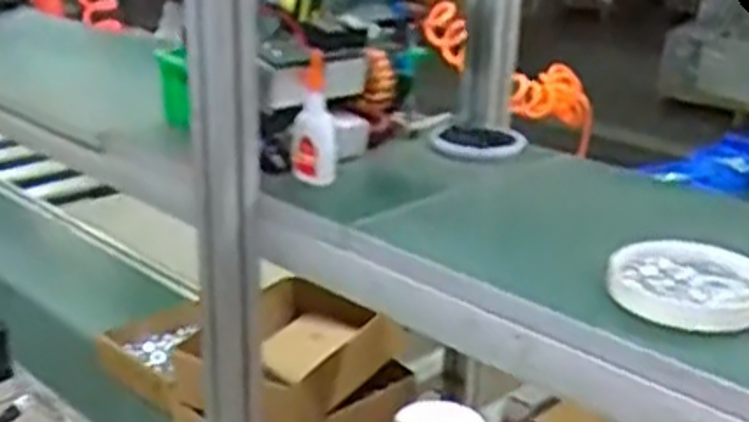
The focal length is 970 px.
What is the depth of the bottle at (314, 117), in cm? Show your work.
Edge pixels: (314, 49), (314, 185)
Actual size ~ 12.2 cm
Size in pixels = 185 - 49 = 136 px
Depth = focal length * actual size / size in pixels = 970 * 12.2 / 136 = 87.0 cm
